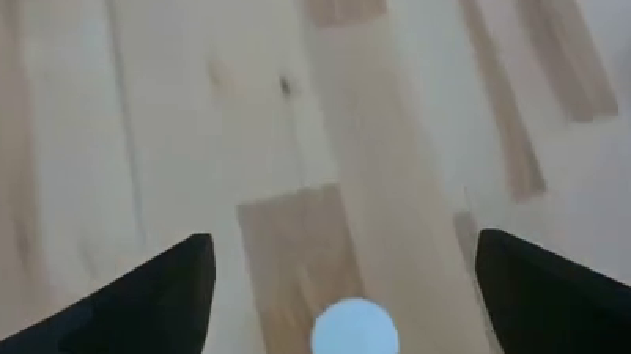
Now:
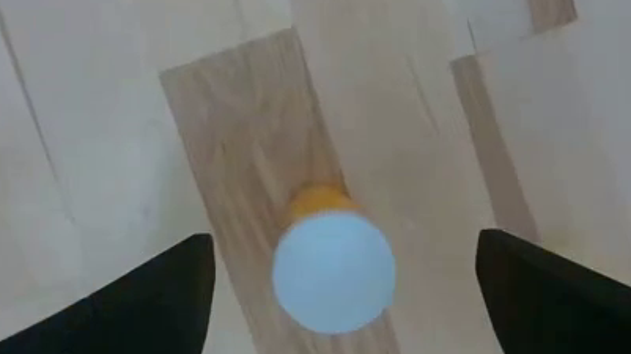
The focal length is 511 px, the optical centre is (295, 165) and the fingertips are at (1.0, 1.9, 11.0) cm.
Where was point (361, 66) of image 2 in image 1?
[384, 214]
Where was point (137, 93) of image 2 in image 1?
[219, 219]
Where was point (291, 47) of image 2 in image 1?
[335, 197]
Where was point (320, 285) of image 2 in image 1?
[345, 353]
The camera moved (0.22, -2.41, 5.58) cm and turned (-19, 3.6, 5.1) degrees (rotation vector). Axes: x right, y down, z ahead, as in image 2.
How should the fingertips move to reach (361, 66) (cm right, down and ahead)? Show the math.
In image 1: (384, 214)
Lens distortion: small
Corrected for the turn = (384, 214) rotated by (19, -3.6, -5.1) degrees = (349, 36)
Disparity in y = 36 − 66 = -30 px
Pixels from centre = 36 − 165 = -129 px
Depth = (focal length × move down − pixels from centre × move ahead) / disparity = (511 × (-2.41) − (-129) × 5.58) / (-30) = (-1231.51 − (-719.82)) / (-30) = -511.69 / (-30) = 17.1 cm
Right of the camera = (x − centre x) × depth / focal length = (361 − 295) × 17.1 / 511 = 2.2 cm
Down from the camera = (y − centre y) × depth / focal length = (66 − 165) × 17.1 / 511 = -3.3 cm
From the fingertips = (right, down, depth) − fingertips = (2.2, -3.3, 17.1) − (1.0, 1.9, 11.0) = (1.2, -5.2, 6.1) cm
Between the fingers? no
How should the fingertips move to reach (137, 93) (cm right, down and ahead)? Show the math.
In image 1: (219, 219)
Lens distortion: small
Corrected for the turn = (219, 219) rotated by (19, -3.6, -5.1) degrees = (181, 55)
Disparity in x = 181 − 137 = 44 px
Pixels from centre = 181 − 295 = -114 px
Depth = (focal length × move right − pixels from centre × move ahead) / disparity = (511 × 0.22 − (-114) × 5.58) / 44 = (112.42 − (-636.12)) / 44 = 748.54 / 44 = 17.0 cm
Right of the camera = (x − centre x) × depth / focal length = (137 − 295) × 17.0 / 511 = -5.3 cm
Down from the camera = (y − centre y) × depth / focal length = (93 − 165) × 17.0 / 511 = -2.4 cm
From the fingertips = (right, down, depth) − fingertips = (-5.3, -2.4, 17.0) − (1.0, 1.9, 11.0) = (-6.3, -4.3, 6.0) cm
Between the fingers? no
